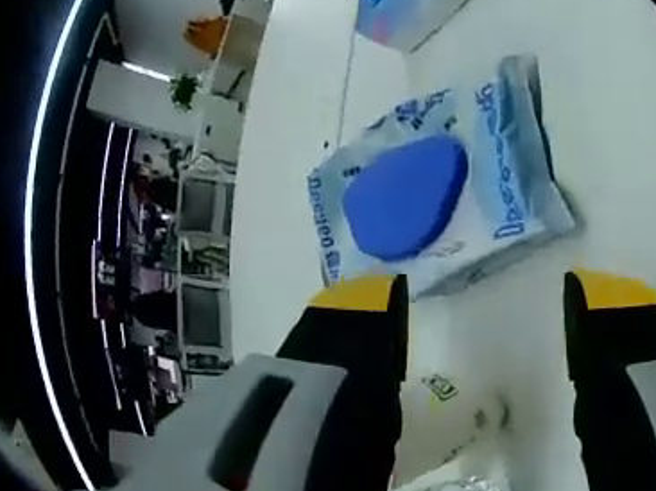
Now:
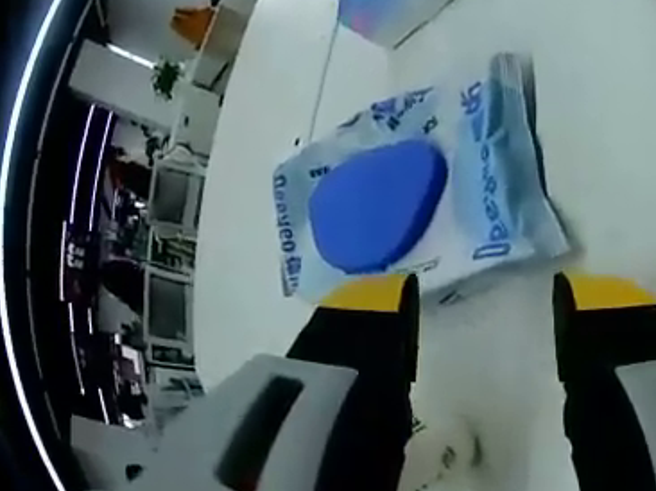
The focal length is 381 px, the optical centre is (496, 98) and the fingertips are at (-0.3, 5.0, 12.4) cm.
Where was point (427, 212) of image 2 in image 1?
[452, 201]
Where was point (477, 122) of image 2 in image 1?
[491, 119]
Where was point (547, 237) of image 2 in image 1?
[555, 216]
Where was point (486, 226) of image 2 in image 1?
[503, 209]
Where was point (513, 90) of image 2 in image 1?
[520, 89]
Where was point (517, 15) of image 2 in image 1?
[521, 18]
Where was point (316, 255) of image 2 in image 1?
[354, 247]
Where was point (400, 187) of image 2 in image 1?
[426, 179]
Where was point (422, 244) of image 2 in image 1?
[448, 229]
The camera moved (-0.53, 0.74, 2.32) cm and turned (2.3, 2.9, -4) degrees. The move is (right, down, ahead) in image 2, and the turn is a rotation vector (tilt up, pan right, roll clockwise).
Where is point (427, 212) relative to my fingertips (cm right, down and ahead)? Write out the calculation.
In image 1: (452, 201)
Lens distortion: small
Without the rotation = (452, 201) rotated by (-2.3, -2.9, 4) degrees = (424, 214)
Disparity in x = 424 - 427 = -3 px, too small to triangulate
Depth: about 18.5 cm
Right of the camera: about -3.5 cm
Down from the camera: about 5.8 cm
From the fingertips = (right, down, depth) - fingertips = (-3.5, 5.8, 18.5) - (-0.3, 5.0, 12.4) = (-3.2, 0.8, 6.1) cm
Is that point where the fingertips would close? no
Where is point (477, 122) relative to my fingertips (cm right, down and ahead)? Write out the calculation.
In image 1: (491, 119)
Lens distortion: small
Without the rotation = (491, 119) rotated by (-2.3, -2.9, 4) degrees = (470, 133)
Disparity in y = 133 - 122 = 11 px
Pixels from centre = 133 - 98 = 35 px
Depth = (focal length * move down - pixels from centre * move ahead) / disparity = (381 * 0.74 - 35 * 2.32) / 11 = (281.94 - 81.2) / 11 = 200.74 / 11 = 18.2 cm
Right of the camera = (x - centre x) * depth / focal length = (477 - 496) * 18.2 / 381 = -0.9 cm
Down from the camera = (y - centre y) * depth / focal length = (122 - 98) * 18.2 / 381 = 1.1 cm
From the fingertips = (right, down, depth) - fingertips = (-0.9, 1.1, 18.2) - (-0.3, 5.0, 12.4) = (-0.6, -3.9, 5.8) cm
Is that point where the fingertips would close? no
